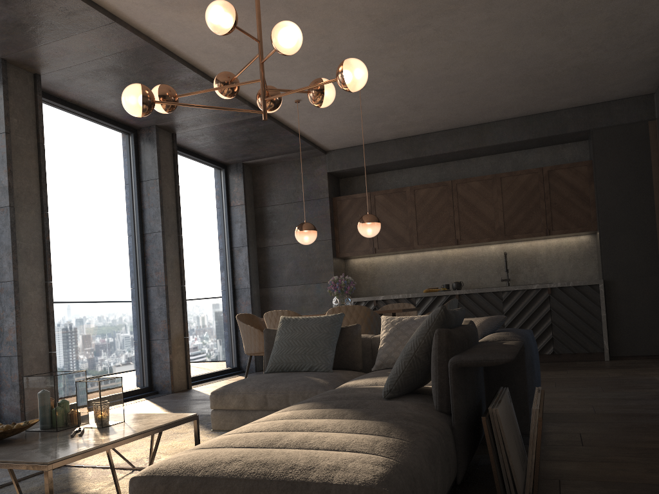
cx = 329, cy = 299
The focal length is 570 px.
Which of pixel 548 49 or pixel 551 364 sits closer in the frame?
pixel 548 49

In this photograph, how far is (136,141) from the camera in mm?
6432

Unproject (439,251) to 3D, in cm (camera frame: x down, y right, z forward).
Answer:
(-67, 153, 793)

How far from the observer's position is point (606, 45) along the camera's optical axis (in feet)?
17.1

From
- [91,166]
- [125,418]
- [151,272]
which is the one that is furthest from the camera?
[151,272]

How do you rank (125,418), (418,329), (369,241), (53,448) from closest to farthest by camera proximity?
(53,448)
(418,329)
(125,418)
(369,241)

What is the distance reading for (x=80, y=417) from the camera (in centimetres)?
269

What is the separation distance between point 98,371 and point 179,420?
336cm

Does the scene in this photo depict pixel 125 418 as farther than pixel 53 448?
Yes

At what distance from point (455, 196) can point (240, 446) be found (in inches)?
246

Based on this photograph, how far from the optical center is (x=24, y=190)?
15.5 ft

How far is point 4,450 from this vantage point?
228 cm

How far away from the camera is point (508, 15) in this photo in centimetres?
454

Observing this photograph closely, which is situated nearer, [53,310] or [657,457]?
[657,457]

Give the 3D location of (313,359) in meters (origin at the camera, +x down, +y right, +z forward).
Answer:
(0.42, -0.11, 3.93)

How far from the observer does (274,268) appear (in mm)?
8324

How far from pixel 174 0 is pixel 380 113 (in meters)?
3.11

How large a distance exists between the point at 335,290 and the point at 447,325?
129 inches

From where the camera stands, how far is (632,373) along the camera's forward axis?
549cm

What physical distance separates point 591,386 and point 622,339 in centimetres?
213

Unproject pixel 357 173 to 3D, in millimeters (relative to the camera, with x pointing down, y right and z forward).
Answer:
(-1814, 404, 8198)

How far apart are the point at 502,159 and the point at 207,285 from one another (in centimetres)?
431

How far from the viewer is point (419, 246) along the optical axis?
25.2ft
